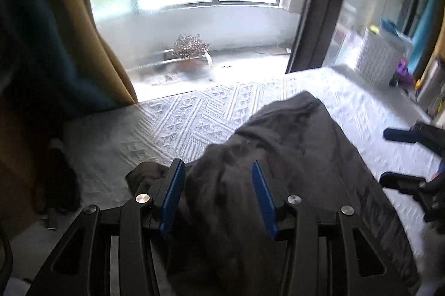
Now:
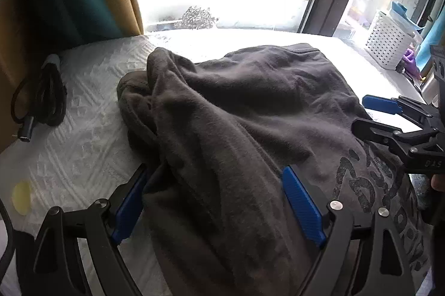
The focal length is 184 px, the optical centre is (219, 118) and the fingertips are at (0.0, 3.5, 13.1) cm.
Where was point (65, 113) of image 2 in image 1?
[81, 198]
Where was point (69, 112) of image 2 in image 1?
[84, 197]
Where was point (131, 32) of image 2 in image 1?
[124, 101]
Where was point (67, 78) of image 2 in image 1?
[73, 161]
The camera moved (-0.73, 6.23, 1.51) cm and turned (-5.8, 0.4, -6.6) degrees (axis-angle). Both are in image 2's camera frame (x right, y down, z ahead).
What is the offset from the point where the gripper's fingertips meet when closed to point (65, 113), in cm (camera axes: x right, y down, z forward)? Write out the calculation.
Match in image 1: (81, 198)
Lens distortion: too large to triangulate
Depth by eye ≈ 14.0 cm
Right of the camera ≈ -15.7 cm
Down from the camera ≈ -0.5 cm
From the fingertips = (right, down, depth) − fingertips = (-15.7, -0.5, 14.0) − (0.0, 3.5, 13.1) = (-15.7, -4.0, 0.9) cm
Is that point where the fingertips would close? no
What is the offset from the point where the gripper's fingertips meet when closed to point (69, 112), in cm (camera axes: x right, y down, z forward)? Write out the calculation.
Match in image 1: (84, 197)
Lens distortion: too large to triangulate
Depth by eye ≈ 14.2 cm
Right of the camera ≈ -15.3 cm
Down from the camera ≈ -0.6 cm
From the fingertips = (right, down, depth) − fingertips = (-15.3, -0.6, 14.2) − (0.0, 3.5, 13.1) = (-15.3, -4.1, 1.1) cm
Is that point where the fingertips would close? no
